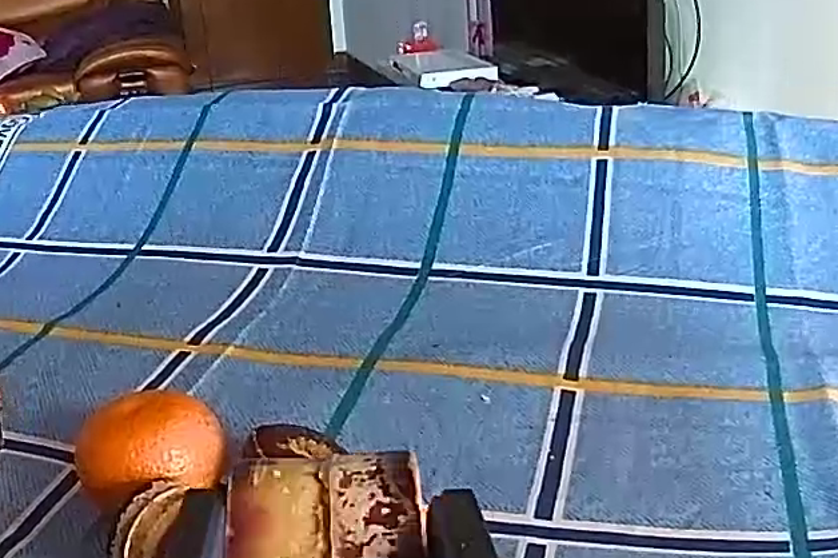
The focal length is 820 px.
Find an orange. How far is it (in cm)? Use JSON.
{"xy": [138, 439], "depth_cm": 23.2}
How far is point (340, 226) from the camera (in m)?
0.405
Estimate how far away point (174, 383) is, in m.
0.315
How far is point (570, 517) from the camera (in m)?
0.228
